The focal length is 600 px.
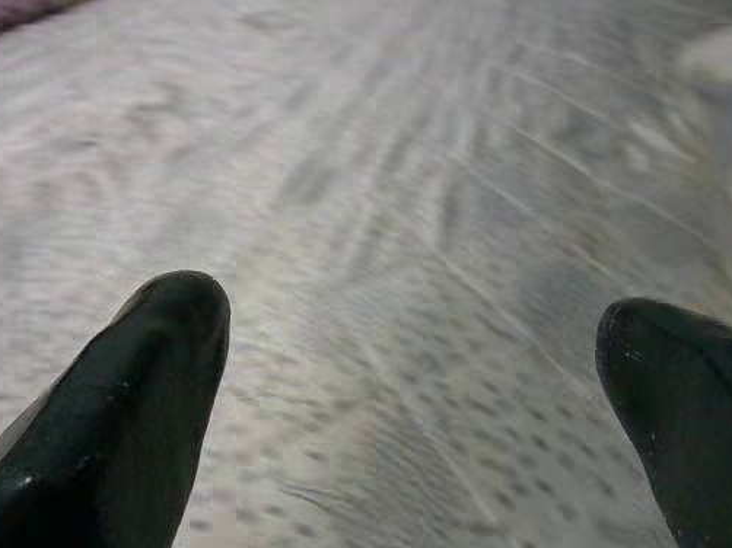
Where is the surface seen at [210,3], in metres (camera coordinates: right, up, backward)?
(-0.268, 0.467, -1.025)

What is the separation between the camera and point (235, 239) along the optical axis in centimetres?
49.0

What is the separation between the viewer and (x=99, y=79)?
794 mm

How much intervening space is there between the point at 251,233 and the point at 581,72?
48.4 cm

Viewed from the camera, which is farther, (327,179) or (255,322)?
(327,179)

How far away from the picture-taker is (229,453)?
0.334 metres

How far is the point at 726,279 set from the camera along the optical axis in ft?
1.416

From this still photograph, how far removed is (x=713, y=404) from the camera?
7.1cm

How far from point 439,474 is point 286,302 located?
17.1cm

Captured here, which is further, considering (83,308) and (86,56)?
(86,56)

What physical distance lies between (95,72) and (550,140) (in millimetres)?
614

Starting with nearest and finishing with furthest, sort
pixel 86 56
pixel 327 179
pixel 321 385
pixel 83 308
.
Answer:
pixel 321 385 < pixel 83 308 < pixel 327 179 < pixel 86 56

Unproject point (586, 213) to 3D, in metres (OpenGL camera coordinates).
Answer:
(0.189, 0.052, -0.501)

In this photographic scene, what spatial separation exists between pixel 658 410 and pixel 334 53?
80.1 cm

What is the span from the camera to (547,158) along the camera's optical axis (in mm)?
573

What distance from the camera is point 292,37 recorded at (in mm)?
873

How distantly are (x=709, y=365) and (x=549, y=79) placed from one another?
711 mm

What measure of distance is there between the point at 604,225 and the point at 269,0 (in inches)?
30.61

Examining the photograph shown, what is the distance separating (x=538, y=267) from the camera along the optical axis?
1.469ft

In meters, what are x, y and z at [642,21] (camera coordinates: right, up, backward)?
(0.409, 0.374, -0.861)

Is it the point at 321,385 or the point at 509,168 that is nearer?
the point at 321,385

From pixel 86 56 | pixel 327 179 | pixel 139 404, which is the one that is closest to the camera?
pixel 139 404

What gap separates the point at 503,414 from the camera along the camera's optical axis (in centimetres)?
34.6
